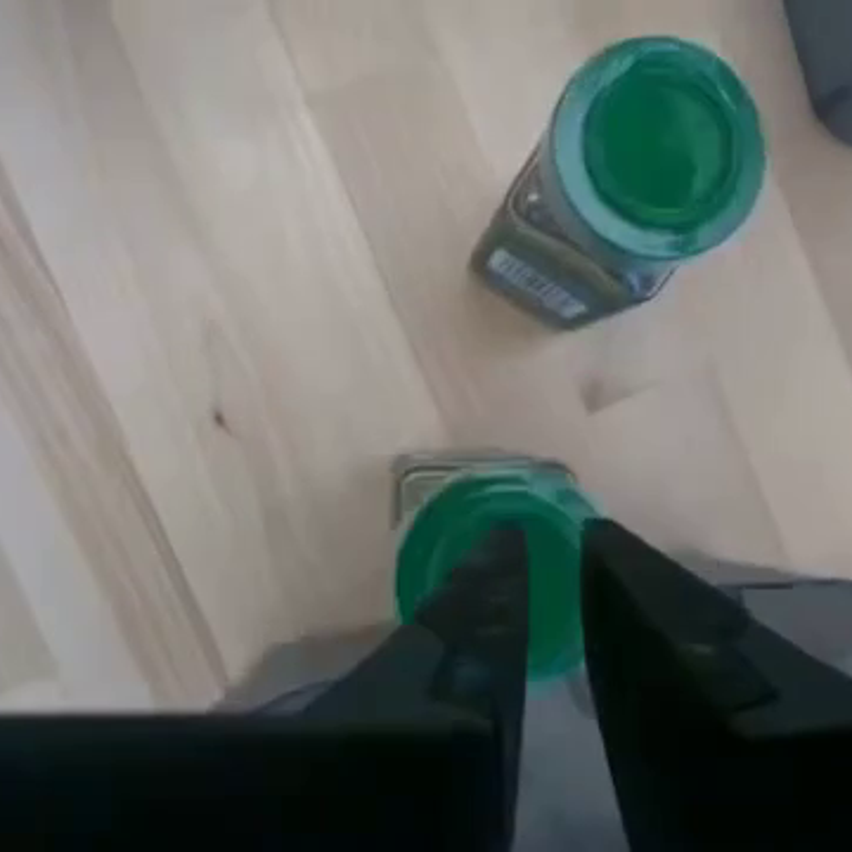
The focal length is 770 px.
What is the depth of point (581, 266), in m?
0.175
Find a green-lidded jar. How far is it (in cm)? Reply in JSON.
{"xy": [640, 181], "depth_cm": 15.1}
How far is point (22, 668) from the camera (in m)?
0.237
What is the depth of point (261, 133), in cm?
24.3
